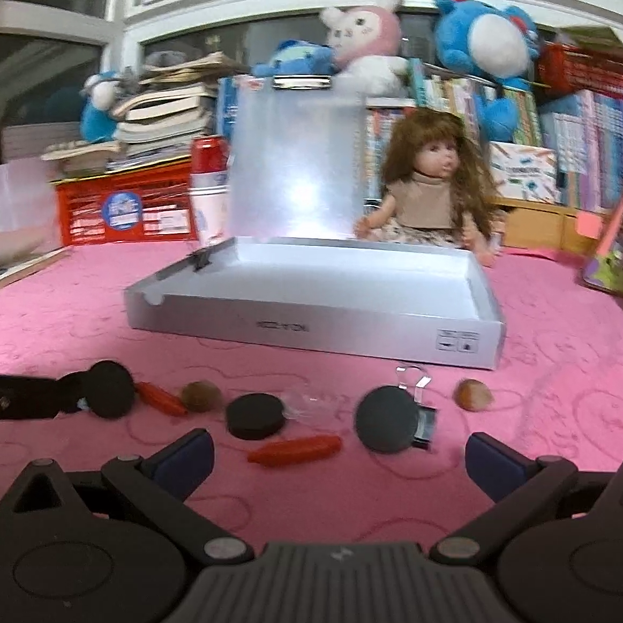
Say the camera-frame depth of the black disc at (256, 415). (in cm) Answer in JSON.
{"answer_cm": 20.8}

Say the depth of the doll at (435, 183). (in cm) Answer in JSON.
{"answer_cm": 55.4}

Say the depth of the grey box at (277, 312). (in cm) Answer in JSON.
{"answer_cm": 28.0}

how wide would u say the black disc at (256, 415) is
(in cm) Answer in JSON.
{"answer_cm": 3.2}

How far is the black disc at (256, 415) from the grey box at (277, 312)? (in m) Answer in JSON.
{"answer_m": 0.094}

